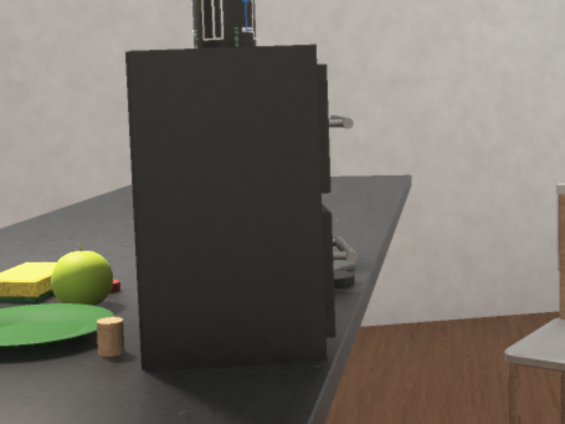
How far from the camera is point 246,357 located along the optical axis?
851 millimetres

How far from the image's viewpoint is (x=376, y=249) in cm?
140.7

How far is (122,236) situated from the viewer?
5.292 ft

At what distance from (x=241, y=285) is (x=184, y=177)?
0.108 meters

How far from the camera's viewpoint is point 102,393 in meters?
0.790

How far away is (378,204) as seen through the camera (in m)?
1.907

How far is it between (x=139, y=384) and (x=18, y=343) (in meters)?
0.160

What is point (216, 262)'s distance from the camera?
2.748ft

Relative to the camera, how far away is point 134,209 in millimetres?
832

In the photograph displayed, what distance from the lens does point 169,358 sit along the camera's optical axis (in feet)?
2.773

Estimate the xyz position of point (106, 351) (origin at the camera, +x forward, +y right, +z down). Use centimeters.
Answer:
(89.7, -16.5, 13.0)

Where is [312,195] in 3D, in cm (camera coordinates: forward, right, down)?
(83.7, 2.6, -1.4)

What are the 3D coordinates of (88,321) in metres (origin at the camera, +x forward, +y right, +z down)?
(0.997, -0.202, 0.114)

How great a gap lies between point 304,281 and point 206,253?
3.57 inches

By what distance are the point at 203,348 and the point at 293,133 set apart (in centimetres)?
20.6

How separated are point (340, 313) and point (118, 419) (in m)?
0.357

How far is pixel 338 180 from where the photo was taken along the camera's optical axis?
7.818 ft

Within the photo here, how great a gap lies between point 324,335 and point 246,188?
14.9 cm
